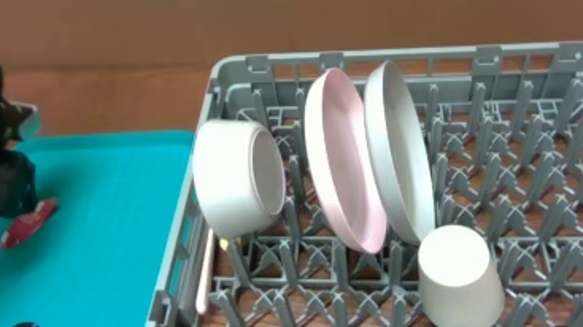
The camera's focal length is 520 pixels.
How far from the camera would you say the spot at column 272, row 13 is?

29.0 inches

In this image, which is closer: the spot at column 343, row 143 or the spot at column 312, row 219?

the spot at column 343, row 143

How far is it from the spot at column 62, row 267 over to the spot at column 245, row 96?

12.0 inches

Quick sanity check: the spot at column 243, row 88 more than 50 inches out from the camera? Reply YES or NO.

NO

Range to the spot at column 245, row 96?

26.3 inches

how far away is the spot at column 467, row 148 from the camera in this shot

25.2 inches

